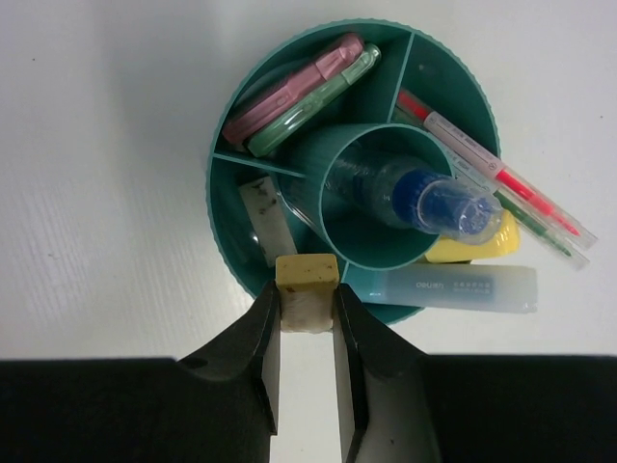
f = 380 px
Q: Checking: how far is the pink marker located at (290, 89) from the grey block located at (265, 220)? A rough figure will do. Say it as you would aloud.
A: Eight centimetres.
Q: Say whether the blue marker located at (424, 198) sits closer to the lens than the green marker located at (323, 96) does.
A: Yes.
Q: Work out how far the tan block located at (307, 273) is from the camera's viewpoint. A rough figure will do. Say it as you would aloud.
A: Thirteen centimetres.
Q: Could you figure out which of the grey block located at (265, 220) and the spot at (533, 200) is farther away?
A: The grey block located at (265, 220).
Q: From the camera, how far is the pink marker located at (290, 89)? A rough figure will do. Say it as you would aloud.
A: Eighteen centimetres.
Q: What's the depth of the spot at (419, 327) in this frame? A rough figure will do. Say it as you would aloud.
A: Thirty-three centimetres.
Q: What's the range from the camera to the spot at (359, 303)? A rough figure will do. Say it as you would aloud.
A: Twelve centimetres.
Q: Say how far the spot at (526, 145) is from the blue marker located at (424, 198). A rough figure will do. Say it as you would aloud.
A: Twenty-two centimetres.
